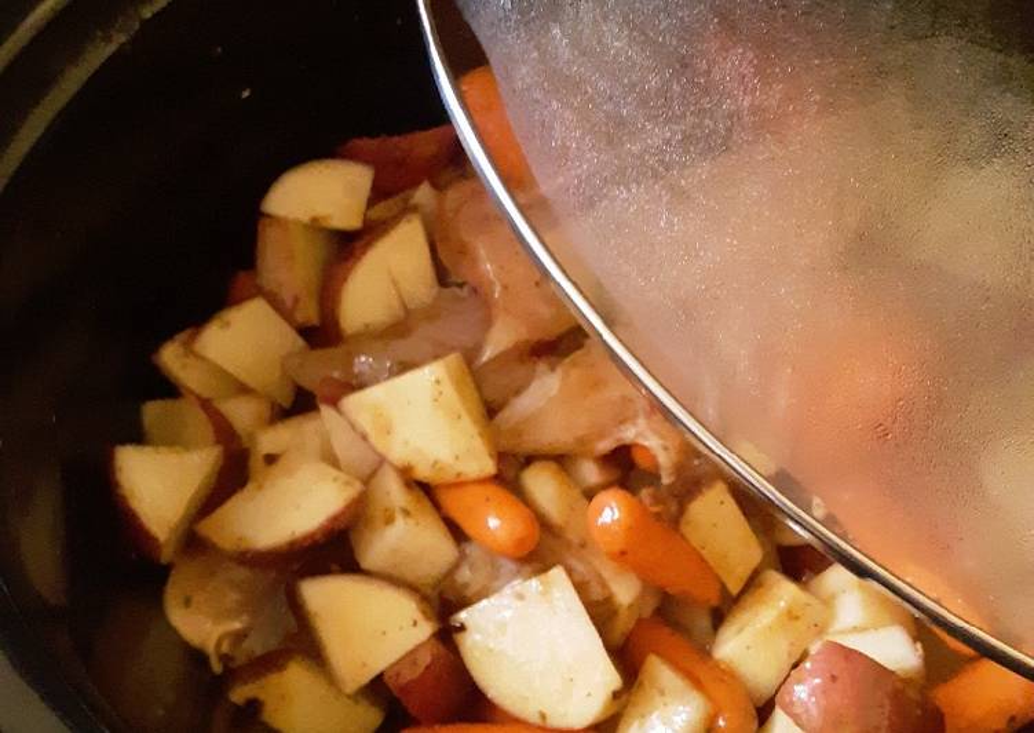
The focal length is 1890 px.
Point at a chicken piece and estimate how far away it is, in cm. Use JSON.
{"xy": [587, 415], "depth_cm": 52.3}
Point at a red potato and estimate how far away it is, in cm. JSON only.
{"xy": [284, 510], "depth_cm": 51.4}
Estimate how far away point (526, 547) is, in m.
0.514
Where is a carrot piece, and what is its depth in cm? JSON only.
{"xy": [474, 728], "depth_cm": 50.4}
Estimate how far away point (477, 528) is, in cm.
51.6
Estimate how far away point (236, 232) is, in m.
0.572
